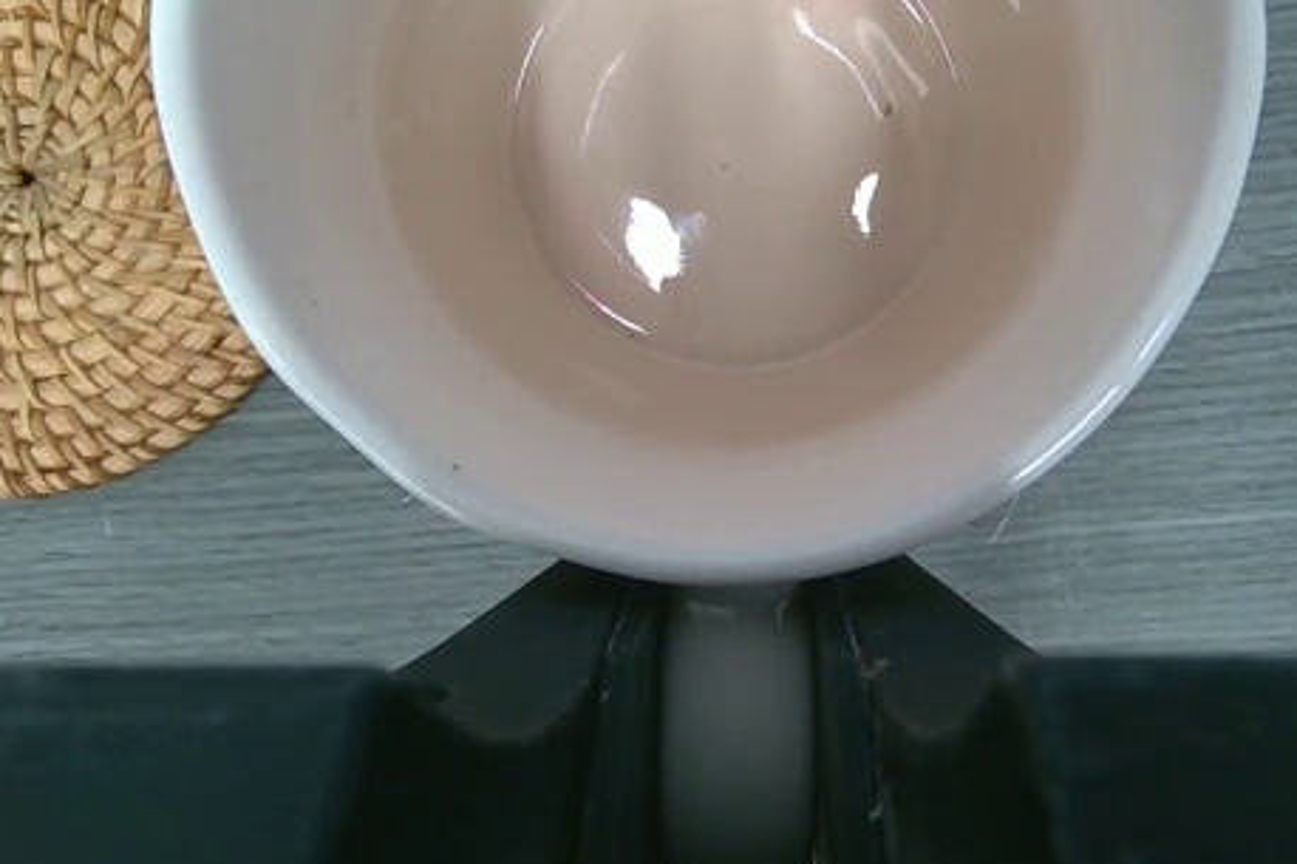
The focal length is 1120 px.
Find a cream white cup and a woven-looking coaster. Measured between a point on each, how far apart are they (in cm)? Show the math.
Cream white cup: at (596, 451), depth: about 10.1 cm
Woven-looking coaster: at (55, 341), depth: about 18.4 cm
Difference in the image plane: about 10.3 cm
Depth difference = 18.4 - 10.1 = 8.3 cm
Total distance = sqrt(difference in the image plane^2 + depth difference^2) = sqrt(10.3^2 + 8.3^2) = 13.2 cm
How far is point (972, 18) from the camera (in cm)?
11.7
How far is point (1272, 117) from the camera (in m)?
0.184
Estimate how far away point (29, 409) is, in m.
0.184
